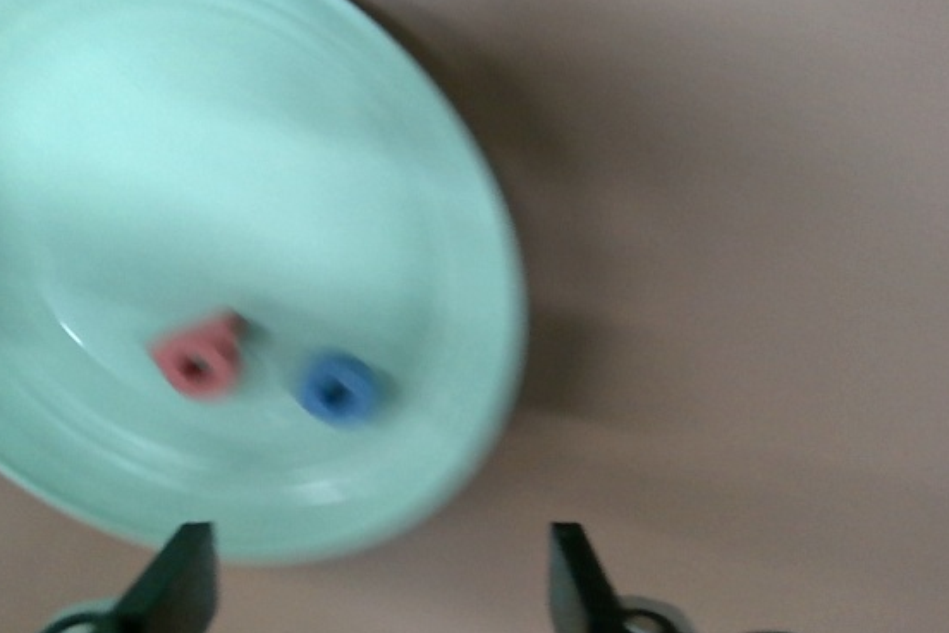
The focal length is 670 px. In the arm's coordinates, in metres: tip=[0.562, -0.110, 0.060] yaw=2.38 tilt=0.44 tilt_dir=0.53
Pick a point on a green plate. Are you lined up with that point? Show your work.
Green plate: at (129, 98)
Where the gripper would land: (414, 402)
Error right in the picture ~ -0.081 m
Error up in the picture ~ 0.093 m
Picture right, in the arm's axes = (cos(yaw), sin(yaw)) = (cos(2.38), sin(2.38)) = (-0.724, 0.690)
Picture up, in the arm's axes = (-sin(yaw), cos(yaw)) = (-0.690, -0.724)
Move = error right * picture right + error up * picture up = -0.081 * (-0.724, 0.690) + 0.093 * (-0.690, -0.724) = (-0.006, -0.123) m
Goal = tip + move = (0.562, -0.110) + (-0.006, -0.123) = (0.556, -0.233) m
Distance to move = sqrt((-0.006)**2 + (-0.123)**2) = 0.123 m
Lined up (within 0.02 m)? 0.123 >= 0.02, so no
